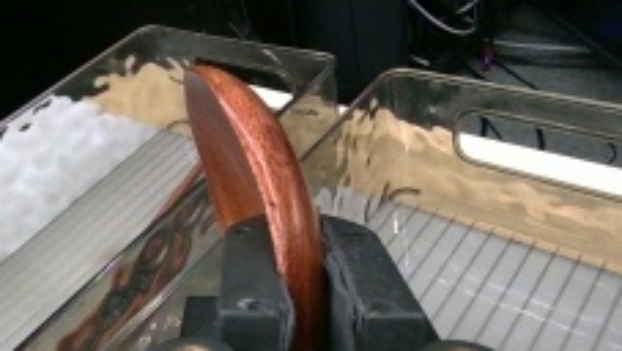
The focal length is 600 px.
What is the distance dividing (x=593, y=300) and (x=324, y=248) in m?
0.223

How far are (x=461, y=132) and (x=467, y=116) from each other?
1.2cm

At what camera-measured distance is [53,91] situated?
35.1 centimetres

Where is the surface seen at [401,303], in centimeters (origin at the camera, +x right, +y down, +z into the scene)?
(1.1, 1.6, 7.5)

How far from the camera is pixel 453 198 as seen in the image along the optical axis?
32.2 centimetres

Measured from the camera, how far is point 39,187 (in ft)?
1.167

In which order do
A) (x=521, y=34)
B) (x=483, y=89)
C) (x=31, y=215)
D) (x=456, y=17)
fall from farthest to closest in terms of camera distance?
(x=521, y=34) → (x=456, y=17) → (x=31, y=215) → (x=483, y=89)

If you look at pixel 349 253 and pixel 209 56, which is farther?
pixel 209 56

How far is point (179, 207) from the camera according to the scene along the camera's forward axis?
24.5 centimetres

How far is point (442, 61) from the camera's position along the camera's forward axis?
150.0 centimetres

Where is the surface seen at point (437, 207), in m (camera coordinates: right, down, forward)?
(0.066, 0.017, 0.328)

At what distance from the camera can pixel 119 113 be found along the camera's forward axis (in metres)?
0.396

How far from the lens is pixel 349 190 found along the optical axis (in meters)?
0.303

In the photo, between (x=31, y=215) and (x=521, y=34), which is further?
(x=521, y=34)

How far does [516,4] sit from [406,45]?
51.8 cm

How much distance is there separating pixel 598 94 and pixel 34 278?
1432 mm

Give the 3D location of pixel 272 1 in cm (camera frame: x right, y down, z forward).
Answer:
(-9.5, -40.5, 142.7)

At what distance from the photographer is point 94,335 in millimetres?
222

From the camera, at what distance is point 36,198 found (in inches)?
13.97

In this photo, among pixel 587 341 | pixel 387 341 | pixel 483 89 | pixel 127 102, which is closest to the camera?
pixel 387 341

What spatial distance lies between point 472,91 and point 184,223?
144 mm

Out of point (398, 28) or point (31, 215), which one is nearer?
point (31, 215)

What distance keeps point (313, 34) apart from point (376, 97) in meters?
1.193
